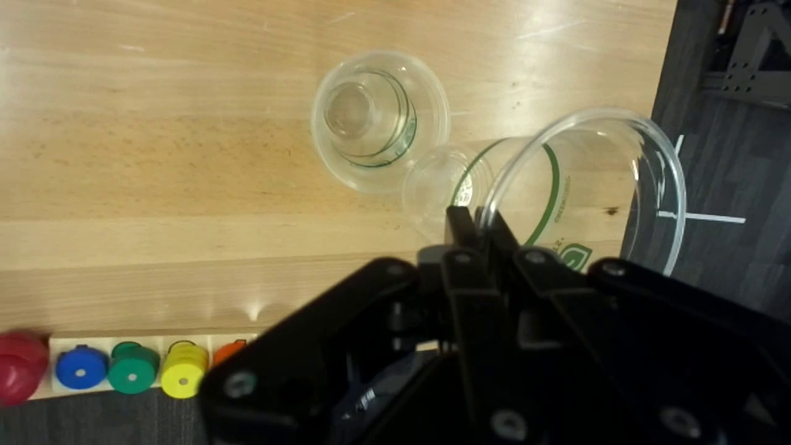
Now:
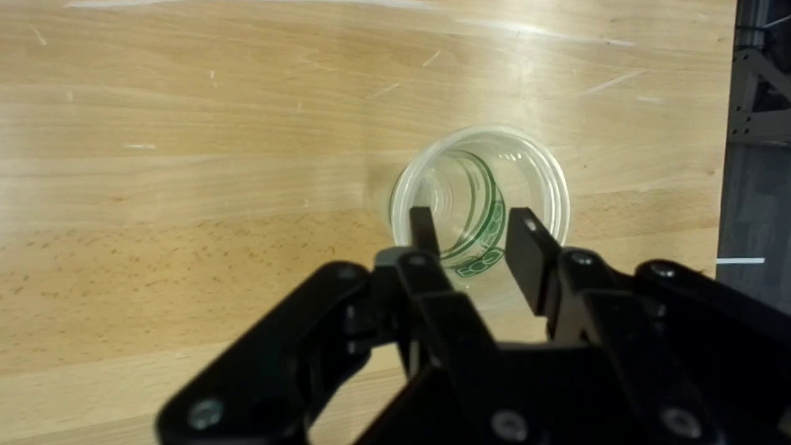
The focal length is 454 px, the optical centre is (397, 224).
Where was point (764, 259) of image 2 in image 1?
[744, 220]
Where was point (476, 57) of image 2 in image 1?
out of view
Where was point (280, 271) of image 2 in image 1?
[244, 164]
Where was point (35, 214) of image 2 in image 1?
[49, 97]
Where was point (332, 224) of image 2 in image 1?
[289, 130]
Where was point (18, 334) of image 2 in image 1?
[38, 189]
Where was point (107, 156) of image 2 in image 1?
[105, 54]
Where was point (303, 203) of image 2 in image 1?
[266, 109]
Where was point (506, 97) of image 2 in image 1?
[450, 34]
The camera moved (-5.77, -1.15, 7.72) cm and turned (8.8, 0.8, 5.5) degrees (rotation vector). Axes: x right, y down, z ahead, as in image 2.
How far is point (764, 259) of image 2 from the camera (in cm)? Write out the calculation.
Match in image 1: (744, 220)
Lens distortion: small
With the camera's turn undone = (744, 220) rotated by (-8.8, -0.8, -5.5) degrees = (737, 257)
Shift in x = 737 − 764 = -27 px
Pixels from centre = 737 − 397 = 340 px
Depth = (focal length × move right − pixels from centre × move ahead) / shift = (454 × (-5.77) − 340 × 7.72) / (-27) = (-2619.58 − 2624.8) / (-27) = -5244.38 / (-27) = 194.2 cm
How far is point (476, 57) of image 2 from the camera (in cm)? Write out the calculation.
Match in image 1: out of view, so can't triangulate
Depth by eye ≈ 34.8 cm
